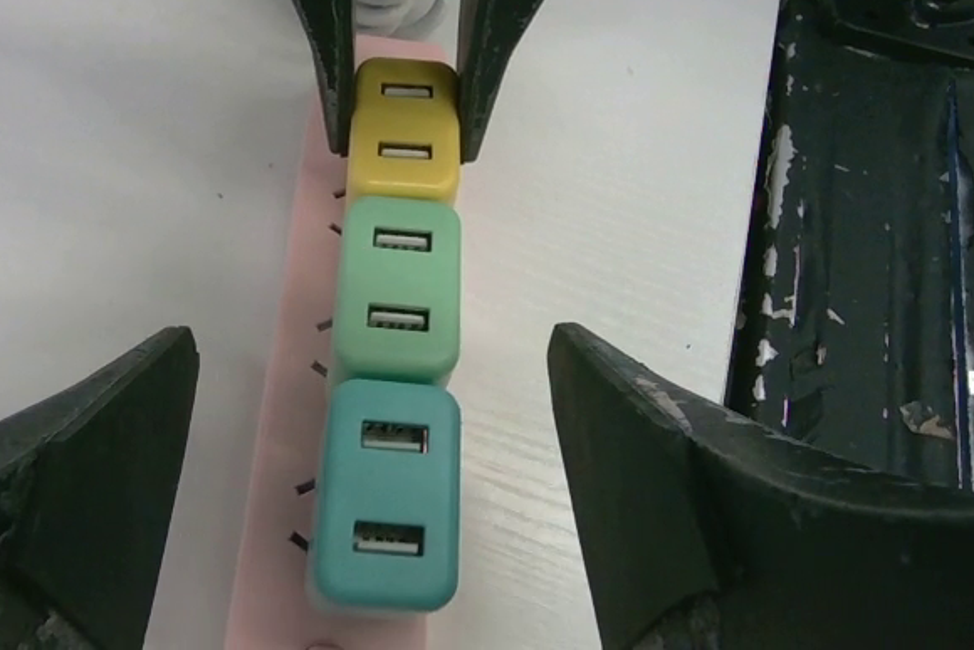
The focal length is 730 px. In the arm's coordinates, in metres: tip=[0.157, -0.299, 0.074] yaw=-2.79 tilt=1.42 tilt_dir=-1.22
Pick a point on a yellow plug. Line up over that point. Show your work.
Yellow plug: at (403, 158)
Going straight down, the gripper lands at: (373, 340)
Error right in the picture ≈ 0.008 m
Error up in the picture ≈ 0.042 m
Picture right, in the arm's axes = (cos(yaw), sin(yaw)) = (cos(-2.79), sin(-2.79)) = (-0.939, -0.344)
Picture up, in the arm's axes = (-sin(yaw), cos(yaw)) = (0.344, -0.939)
Move = error right × picture right + error up × picture up = 0.008 × (-0.939, -0.344) + 0.042 × (0.344, -0.939) = (0.007, -0.042) m
Target = tip + move = (0.157, -0.299) + (0.007, -0.042) = (0.164, -0.341) m
Length of the move = √(0.007² + (-0.042)²) = 0.043 m
Lined up before the move (within 0.02 m)? 0.043 ≥ 0.02, so no
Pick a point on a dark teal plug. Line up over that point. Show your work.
Dark teal plug: at (383, 565)
Going straight down, the gripper lands at: (373, 340)
Error right in the picture ≈ 0.002 m
Error up in the picture ≈ -0.043 m
Picture right, in the arm's axes = (cos(yaw), sin(yaw)) = (cos(-2.79), sin(-2.79)) = (-0.939, -0.344)
Picture up, in the arm's axes = (-sin(yaw), cos(yaw)) = (0.344, -0.939)
Move = error right × picture right + error up × picture up = 0.002 × (-0.939, -0.344) + (-0.043) × (0.344, -0.939) = (-0.017, 0.040) m
Target = tip + move = (0.157, -0.299) + (-0.017, 0.040) = (0.140, -0.259) m
Length of the move = √((-0.017)² + 0.040²) = 0.043 m
Lined up before the move (within 0.02 m)? 0.043 ≥ 0.02, so no
